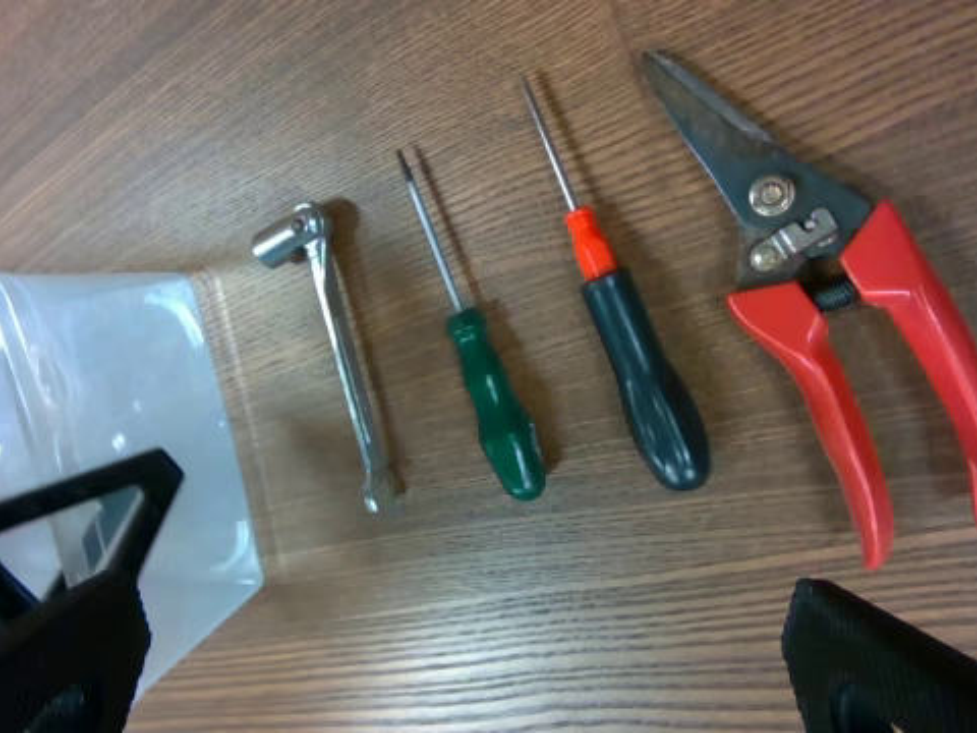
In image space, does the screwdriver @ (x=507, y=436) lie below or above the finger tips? Above
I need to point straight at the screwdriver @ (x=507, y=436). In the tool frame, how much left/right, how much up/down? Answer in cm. Right 1.5 centimetres, down 5.2 centimetres
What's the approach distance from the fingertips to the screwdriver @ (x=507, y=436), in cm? Roughly 13.5 centimetres
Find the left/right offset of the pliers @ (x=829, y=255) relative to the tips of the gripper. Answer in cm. Right 10.5 centimetres
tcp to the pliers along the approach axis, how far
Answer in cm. Roughly 11.5 centimetres
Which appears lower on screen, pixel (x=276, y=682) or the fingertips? Pixel (x=276, y=682)
